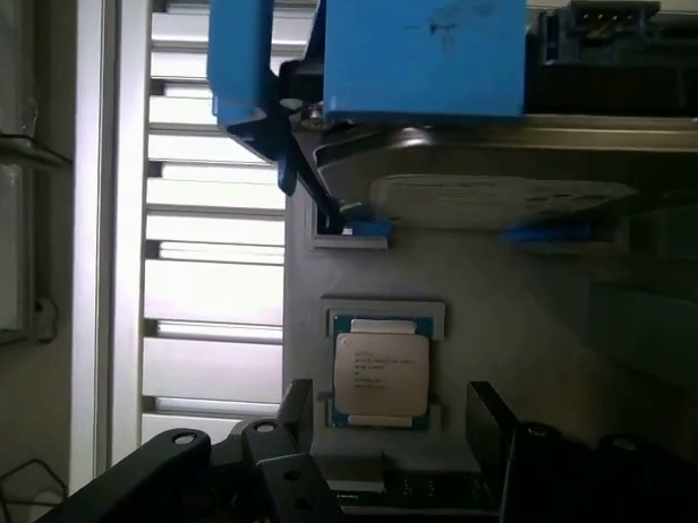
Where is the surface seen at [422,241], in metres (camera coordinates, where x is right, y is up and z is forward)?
(0.034, 0.009, 0.209)

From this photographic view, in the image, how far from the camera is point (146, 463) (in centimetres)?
8.5

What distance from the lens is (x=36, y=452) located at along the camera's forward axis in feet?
3.591

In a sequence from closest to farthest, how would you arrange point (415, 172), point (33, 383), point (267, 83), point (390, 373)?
point (267, 83), point (415, 172), point (390, 373), point (33, 383)

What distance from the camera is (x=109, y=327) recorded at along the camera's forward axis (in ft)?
0.747

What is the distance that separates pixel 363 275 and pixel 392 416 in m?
0.065

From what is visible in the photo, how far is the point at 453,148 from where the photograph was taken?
2.66 inches

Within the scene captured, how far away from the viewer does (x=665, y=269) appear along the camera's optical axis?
0.203 m

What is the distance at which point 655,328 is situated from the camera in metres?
0.157

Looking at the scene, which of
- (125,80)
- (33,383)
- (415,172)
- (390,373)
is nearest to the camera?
(415,172)

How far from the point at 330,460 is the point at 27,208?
3.500ft

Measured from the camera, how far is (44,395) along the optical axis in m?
1.084

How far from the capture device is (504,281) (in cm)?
20.8

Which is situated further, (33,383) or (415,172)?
(33,383)

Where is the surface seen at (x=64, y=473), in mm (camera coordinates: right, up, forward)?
(-707, -527, 1093)

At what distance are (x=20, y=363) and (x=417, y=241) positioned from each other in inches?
48.66

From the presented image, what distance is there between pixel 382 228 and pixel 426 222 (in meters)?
0.021

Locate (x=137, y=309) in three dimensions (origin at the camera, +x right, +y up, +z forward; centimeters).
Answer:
(-10.6, -2.4, 22.4)

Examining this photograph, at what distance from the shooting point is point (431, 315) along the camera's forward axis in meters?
0.201

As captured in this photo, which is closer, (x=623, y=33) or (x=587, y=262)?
(x=623, y=33)

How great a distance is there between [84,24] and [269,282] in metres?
0.155

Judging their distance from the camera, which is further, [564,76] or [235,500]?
[235,500]
